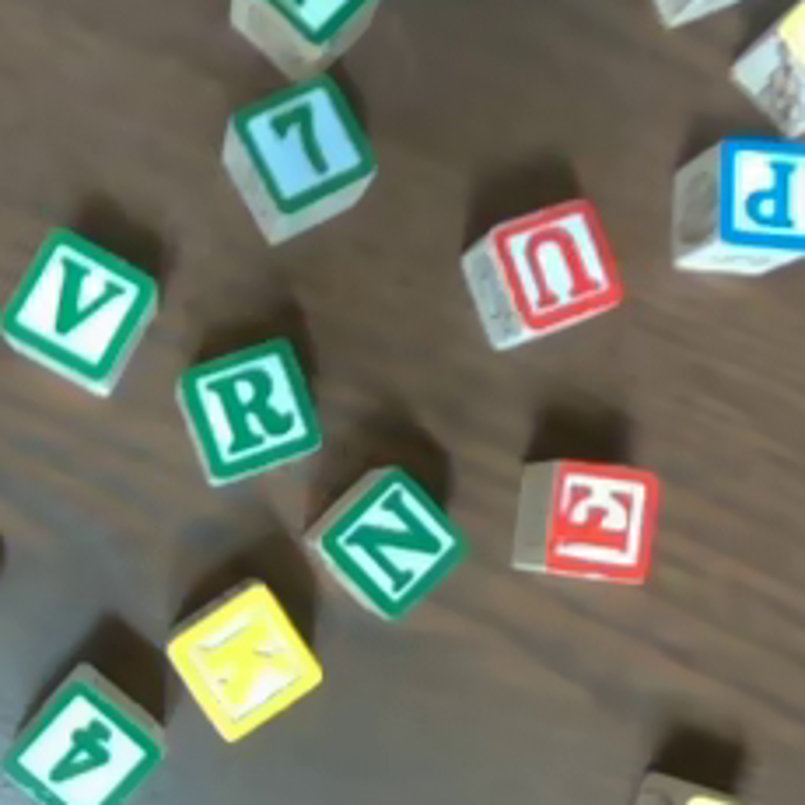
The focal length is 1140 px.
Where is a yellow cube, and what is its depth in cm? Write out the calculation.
Pixel: (239, 652)
Edge pixels: (208, 606), (277, 712)
Size in pixels = sqrt((277 - 208)^2 + (712 - 606)^2) = 126 px
Actual size: about 3.2 cm
Distance from the camera = focal length * actual size / size in pixels = 1140 * 3.2 / 126 = 29.0 cm
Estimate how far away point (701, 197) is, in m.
0.32
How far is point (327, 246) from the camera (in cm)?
32.7
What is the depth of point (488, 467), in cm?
33.2
